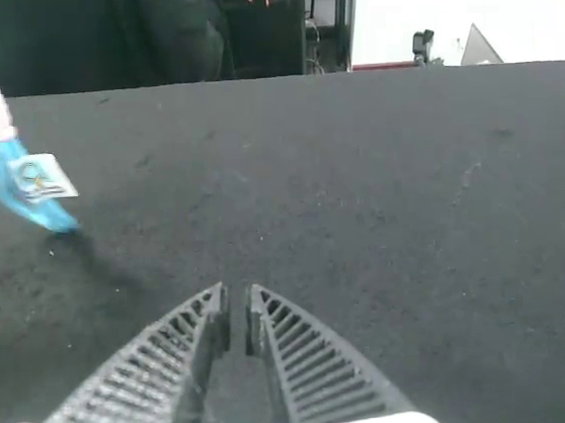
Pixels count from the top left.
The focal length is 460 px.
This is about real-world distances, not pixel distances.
<question>What's the distance between pixel (435, 395) and pixel (187, 216)?</question>
<answer>182 mm</answer>
<question>What depth does the camera see pixel (155, 182) at?</question>
<answer>329 mm</answer>
<question>What's the camera depth reading for pixel (111, 285)?</question>
<answer>269 mm</answer>
<question>How far back from the lens is pixel (187, 216)?</question>
<answer>303 mm</answer>
<question>Compared with pixel (435, 395), is pixel (479, 76) farther from the camera? Return a boolean.</question>
<answer>true</answer>
<question>Camera-to-pixel (441, 327) range?</question>
<answer>234 mm</answer>
<question>Work out how far pixel (409, 347) is from the camera's viewpoint.</question>
<answer>228 mm</answer>
<question>From pixel (111, 285), how far is pixel (409, 347)?</question>
<answer>172 mm</answer>
